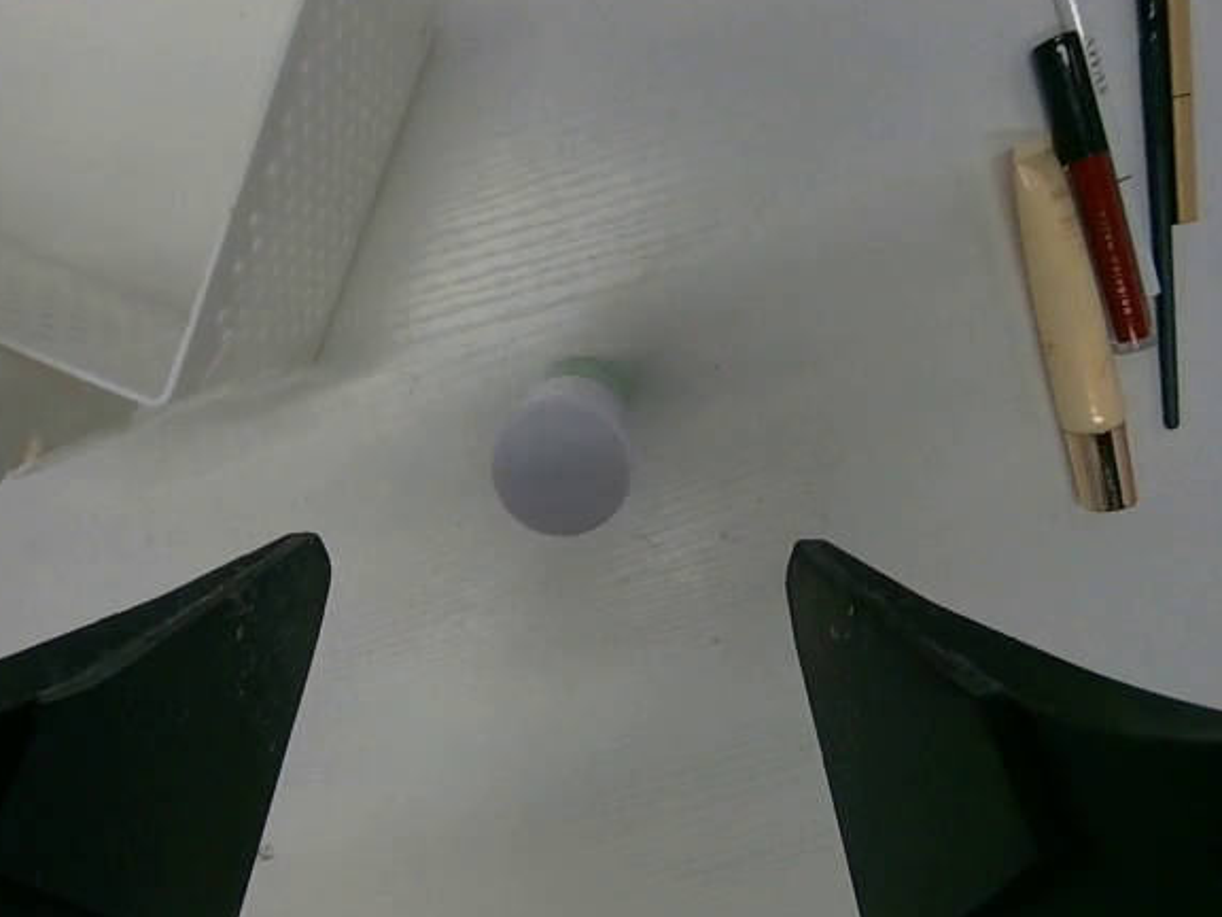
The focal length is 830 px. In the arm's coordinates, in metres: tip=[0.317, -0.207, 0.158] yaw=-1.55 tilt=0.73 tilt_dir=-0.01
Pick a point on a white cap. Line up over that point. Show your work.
White cap: at (561, 457)
Spot straight below the gripper: (560, 503)
Offset right in the image ≈ 0.000 m
Offset up in the image ≈ 0.011 m
Image right, in the arm's axes = (cos(yaw), sin(yaw)) = (cos(-1.55), sin(-1.55)) = (0.021, -1.000)
Image up, in the arm's axes = (-sin(yaw), cos(yaw)) = (1.000, 0.021)
Move = offset right * image right + offset up * image up = 0.000 * (0.021, -1.000) + 0.011 * (1.000, 0.021) = (0.011, 0.000) m
Goal = tip + move = (0.317, -0.207) + (0.011, 0.000) = (0.328, -0.207) m
Distance to move = sqrt(0.011^2 + 0.000^2) = 0.011 m
Lined up before moving (within 0.02 m)? 0.011 < 0.02, so yes
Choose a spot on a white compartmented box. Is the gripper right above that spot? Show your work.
White compartmented box: at (160, 117)
Spot straight below the gripper: (560, 503)
Offset right in the image ≈ -0.132 m
Offset up in the image ≈ 0.109 m
Image right, in the arm's axes = (cos(yaw), sin(yaw)) = (cos(-1.55), sin(-1.55)) = (0.021, -1.000)
Image up, in the arm's axes = (-sin(yaw), cos(yaw)) = (1.000, 0.021)
Move = offset right * image right + offset up * image up = -0.132 * (0.021, -1.000) + 0.109 * (1.000, 0.021) = (0.106, 0.134) m
Goal = tip + move = (0.317, -0.207) + (0.106, 0.134) = (0.423, -0.073) m
Distance to move = sqrt(0.106^2 + 0.134^2) = 0.171 m
Lined up (within 0.02 m)? 0.171 >= 0.02, so no
